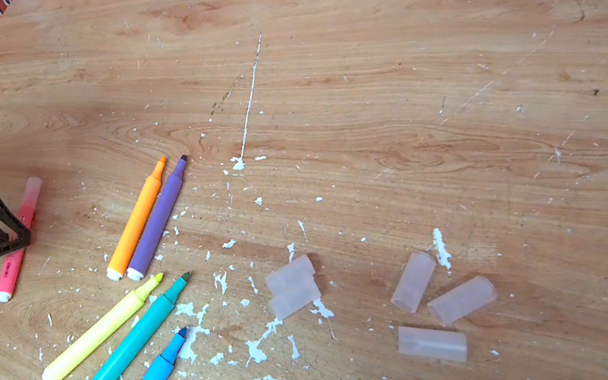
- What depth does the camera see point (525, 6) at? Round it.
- 42 centimetres.
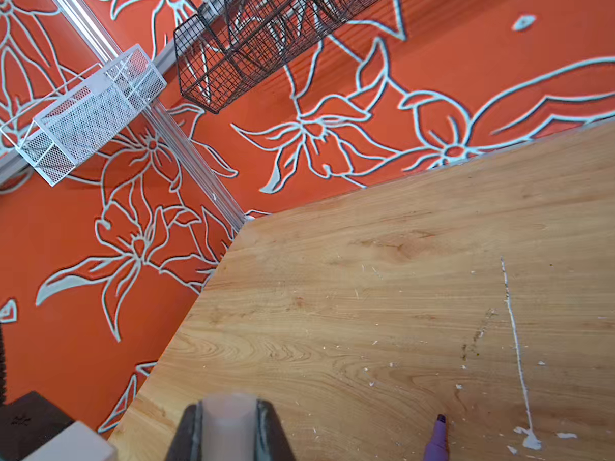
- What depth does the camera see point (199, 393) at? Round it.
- 49 centimetres.
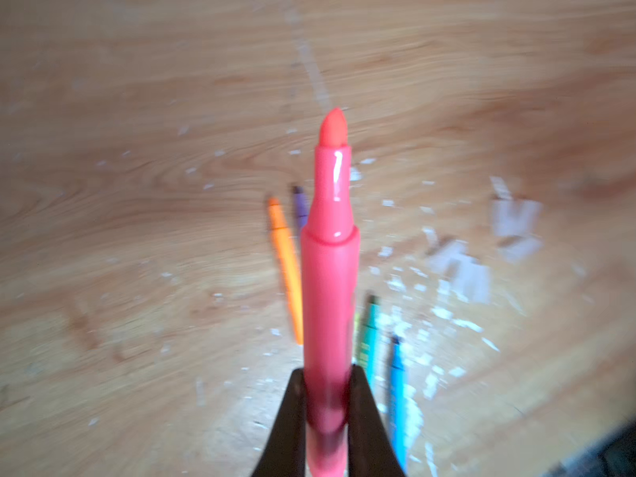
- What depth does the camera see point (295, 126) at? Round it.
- 24 centimetres.
